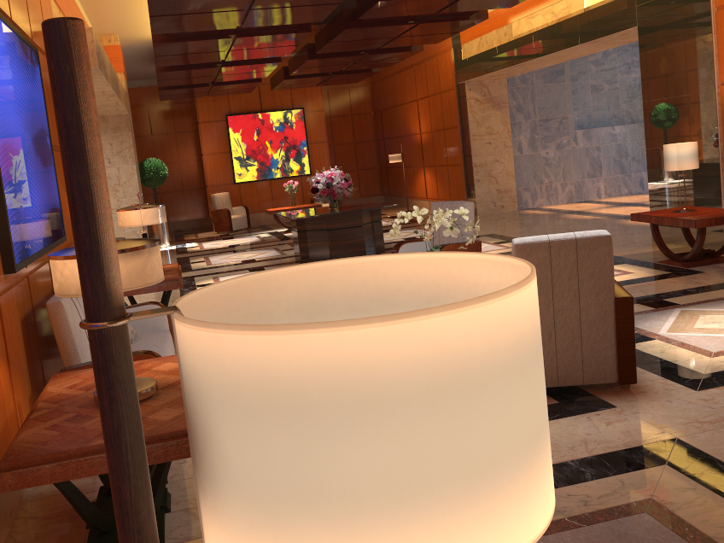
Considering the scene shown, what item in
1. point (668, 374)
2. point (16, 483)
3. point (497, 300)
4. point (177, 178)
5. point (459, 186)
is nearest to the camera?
point (497, 300)

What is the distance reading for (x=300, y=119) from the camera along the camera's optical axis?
1912 centimetres

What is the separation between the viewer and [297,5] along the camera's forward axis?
845cm

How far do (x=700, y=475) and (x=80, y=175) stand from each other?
3.41 meters

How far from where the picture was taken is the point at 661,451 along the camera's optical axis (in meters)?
3.64

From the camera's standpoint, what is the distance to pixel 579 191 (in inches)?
643

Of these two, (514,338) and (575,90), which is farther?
(575,90)

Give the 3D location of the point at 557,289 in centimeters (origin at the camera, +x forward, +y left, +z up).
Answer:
(434, -111, -10)

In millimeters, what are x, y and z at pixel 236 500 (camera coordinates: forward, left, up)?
(542, 90, -162)

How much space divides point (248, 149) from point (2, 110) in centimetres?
1507

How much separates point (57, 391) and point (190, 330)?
3.26 meters

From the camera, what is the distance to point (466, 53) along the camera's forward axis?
49.1 feet

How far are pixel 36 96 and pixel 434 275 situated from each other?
17.0ft

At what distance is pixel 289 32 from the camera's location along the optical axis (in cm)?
1028

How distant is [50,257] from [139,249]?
36 centimetres

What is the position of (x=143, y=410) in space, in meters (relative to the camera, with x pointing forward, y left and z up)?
(3.09, 0.89, -0.56)

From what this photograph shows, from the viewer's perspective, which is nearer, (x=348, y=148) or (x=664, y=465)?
(x=664, y=465)

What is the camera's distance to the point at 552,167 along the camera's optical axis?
52.8ft

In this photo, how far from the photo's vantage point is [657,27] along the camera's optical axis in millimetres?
9141

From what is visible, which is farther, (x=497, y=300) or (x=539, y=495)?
(x=539, y=495)

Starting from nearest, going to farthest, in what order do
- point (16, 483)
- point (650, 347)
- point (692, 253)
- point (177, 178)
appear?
point (16, 483), point (650, 347), point (692, 253), point (177, 178)

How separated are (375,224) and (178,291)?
3188 millimetres

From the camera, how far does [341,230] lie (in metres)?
11.0
